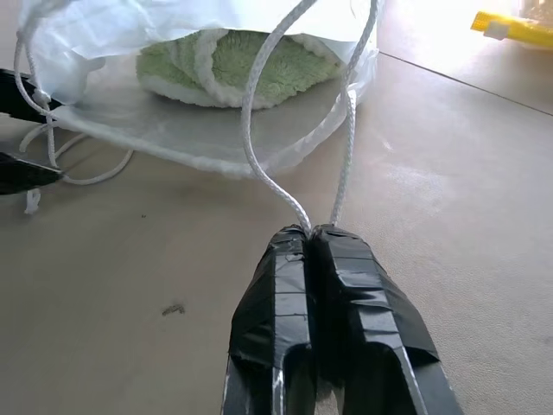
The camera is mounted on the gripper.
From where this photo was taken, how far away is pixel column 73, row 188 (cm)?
17.5 cm
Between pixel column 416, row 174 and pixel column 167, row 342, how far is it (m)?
0.132 m
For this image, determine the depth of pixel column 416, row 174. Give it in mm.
164 mm
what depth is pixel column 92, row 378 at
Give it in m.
0.113 m
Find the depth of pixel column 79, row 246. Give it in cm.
15.0 cm
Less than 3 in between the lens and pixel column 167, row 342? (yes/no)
no
